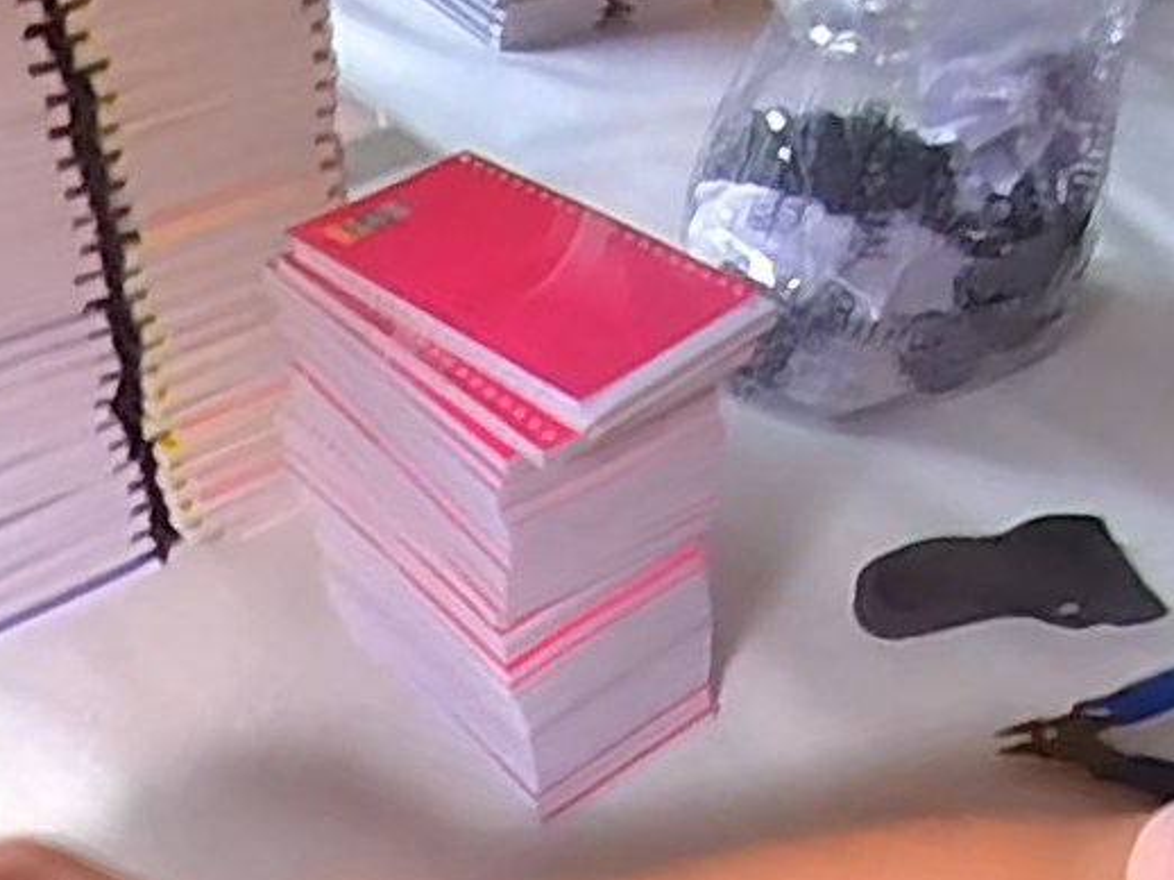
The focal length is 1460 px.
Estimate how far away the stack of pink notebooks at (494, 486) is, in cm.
49.6
